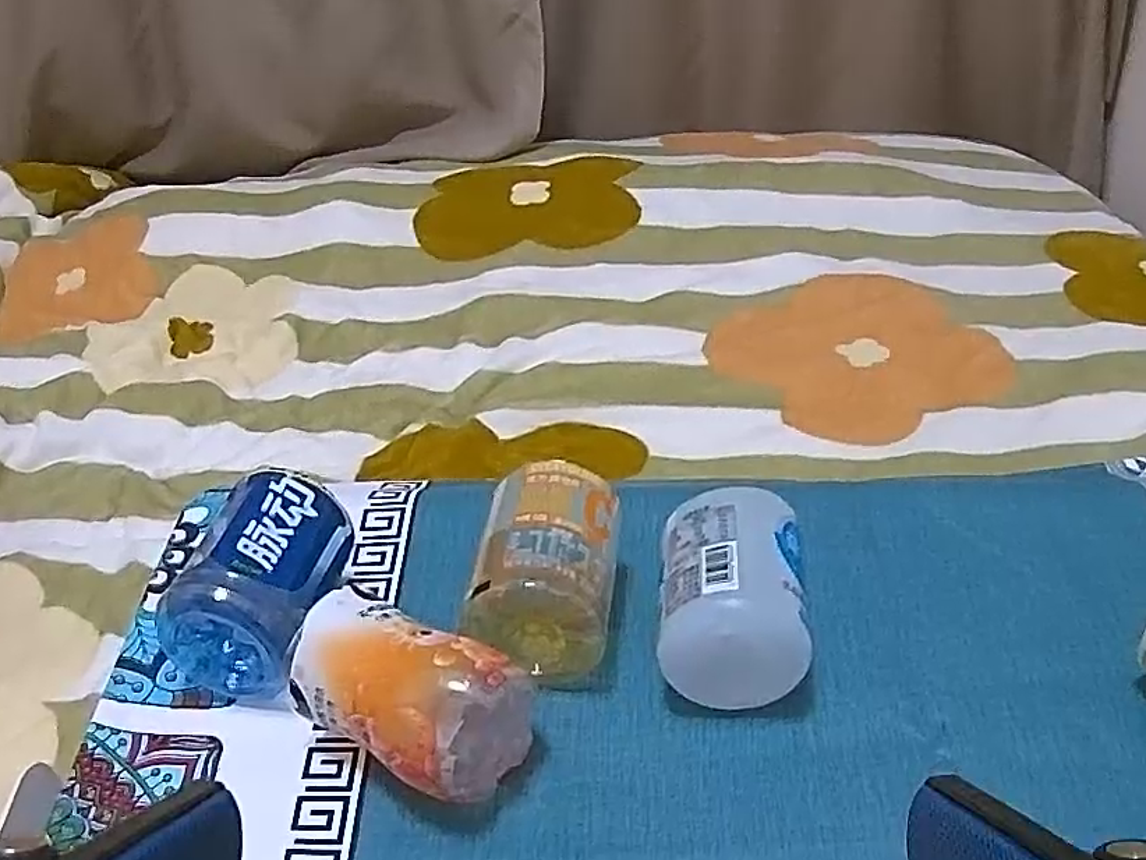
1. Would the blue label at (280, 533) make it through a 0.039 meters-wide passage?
No
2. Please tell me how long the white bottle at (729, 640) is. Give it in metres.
Around 0.089 meters
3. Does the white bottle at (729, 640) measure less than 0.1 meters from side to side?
Yes
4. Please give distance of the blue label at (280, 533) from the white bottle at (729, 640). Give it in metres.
Around 0.188 meters
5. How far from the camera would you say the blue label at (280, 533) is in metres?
Around 0.421 meters
